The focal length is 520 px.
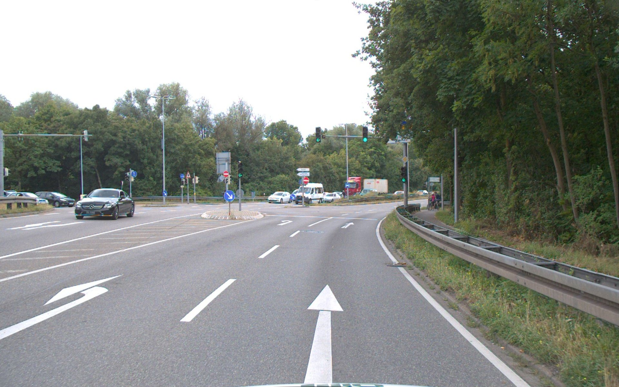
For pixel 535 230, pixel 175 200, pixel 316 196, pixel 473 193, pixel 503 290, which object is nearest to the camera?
pixel 503 290

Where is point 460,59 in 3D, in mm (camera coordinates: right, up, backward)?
(3838, 3270, -13660)

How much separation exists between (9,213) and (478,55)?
955 inches

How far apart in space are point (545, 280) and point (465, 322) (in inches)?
41.9

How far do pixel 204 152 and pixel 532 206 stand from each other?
6773 cm

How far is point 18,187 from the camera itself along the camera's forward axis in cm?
7659

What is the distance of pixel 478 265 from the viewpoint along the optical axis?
8950 mm

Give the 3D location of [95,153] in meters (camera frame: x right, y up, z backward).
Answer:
(-29.86, 4.75, -70.85)

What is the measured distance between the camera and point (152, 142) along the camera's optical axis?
73.6 m

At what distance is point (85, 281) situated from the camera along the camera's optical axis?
8.33 metres

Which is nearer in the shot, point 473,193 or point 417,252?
point 417,252

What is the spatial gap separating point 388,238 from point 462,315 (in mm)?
11737

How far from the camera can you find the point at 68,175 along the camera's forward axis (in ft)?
252

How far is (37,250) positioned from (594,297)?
12.0 meters

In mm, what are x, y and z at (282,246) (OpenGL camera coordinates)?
(-910, -1546, -14928)

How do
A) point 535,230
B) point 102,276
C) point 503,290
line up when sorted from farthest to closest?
point 535,230 > point 102,276 > point 503,290

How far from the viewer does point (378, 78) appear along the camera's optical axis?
1729 centimetres

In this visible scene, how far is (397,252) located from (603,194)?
230 inches

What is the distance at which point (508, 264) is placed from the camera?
282 inches

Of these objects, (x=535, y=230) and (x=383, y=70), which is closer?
(x=535, y=230)

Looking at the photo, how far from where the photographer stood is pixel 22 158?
6851 cm

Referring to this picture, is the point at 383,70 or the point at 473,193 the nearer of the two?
the point at 383,70

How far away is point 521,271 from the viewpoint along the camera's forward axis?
663 cm
